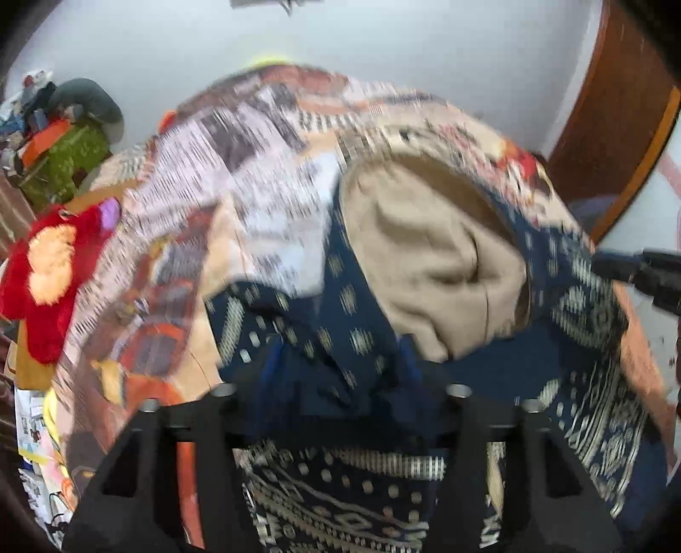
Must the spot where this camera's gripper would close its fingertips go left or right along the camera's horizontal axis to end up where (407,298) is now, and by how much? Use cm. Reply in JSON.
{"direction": "right", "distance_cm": 4.9}

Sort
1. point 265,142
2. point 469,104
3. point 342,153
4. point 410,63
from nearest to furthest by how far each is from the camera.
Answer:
point 342,153
point 265,142
point 410,63
point 469,104

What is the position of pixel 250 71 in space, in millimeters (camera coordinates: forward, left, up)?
(458, 216, 482)

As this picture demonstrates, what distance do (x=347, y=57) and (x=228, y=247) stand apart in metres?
1.25

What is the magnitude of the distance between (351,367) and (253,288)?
0.14 m

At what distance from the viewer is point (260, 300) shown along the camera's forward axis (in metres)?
0.24

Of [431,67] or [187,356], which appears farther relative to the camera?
[431,67]

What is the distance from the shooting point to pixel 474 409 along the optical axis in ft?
0.21

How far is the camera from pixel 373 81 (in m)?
0.50

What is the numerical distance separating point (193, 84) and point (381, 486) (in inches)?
59.72

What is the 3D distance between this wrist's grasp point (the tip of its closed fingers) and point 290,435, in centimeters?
11.7

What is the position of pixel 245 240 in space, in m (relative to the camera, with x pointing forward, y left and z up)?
(0.275, 0.106, 0.036)

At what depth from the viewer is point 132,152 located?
56.5cm

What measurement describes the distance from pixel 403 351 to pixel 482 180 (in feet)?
1.06

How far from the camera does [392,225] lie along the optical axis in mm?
214

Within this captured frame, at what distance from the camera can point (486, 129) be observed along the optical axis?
1.434 ft

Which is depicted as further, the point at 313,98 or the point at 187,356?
the point at 313,98

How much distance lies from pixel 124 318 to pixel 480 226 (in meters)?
0.35

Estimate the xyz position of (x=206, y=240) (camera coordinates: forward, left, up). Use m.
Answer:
(0.269, 0.154, 0.038)

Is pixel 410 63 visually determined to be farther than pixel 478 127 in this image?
Yes

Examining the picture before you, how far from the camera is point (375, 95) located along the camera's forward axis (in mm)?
477

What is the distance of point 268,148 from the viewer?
1.255ft

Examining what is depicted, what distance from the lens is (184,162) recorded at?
1.135 ft

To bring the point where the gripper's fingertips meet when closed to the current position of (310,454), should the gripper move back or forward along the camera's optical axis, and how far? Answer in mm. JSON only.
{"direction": "forward", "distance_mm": 49}

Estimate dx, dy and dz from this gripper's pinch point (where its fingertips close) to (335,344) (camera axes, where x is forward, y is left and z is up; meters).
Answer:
(0.024, 0.003, -0.008)

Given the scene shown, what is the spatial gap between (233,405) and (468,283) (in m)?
0.18

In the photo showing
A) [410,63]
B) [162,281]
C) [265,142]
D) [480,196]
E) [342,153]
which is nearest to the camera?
[480,196]
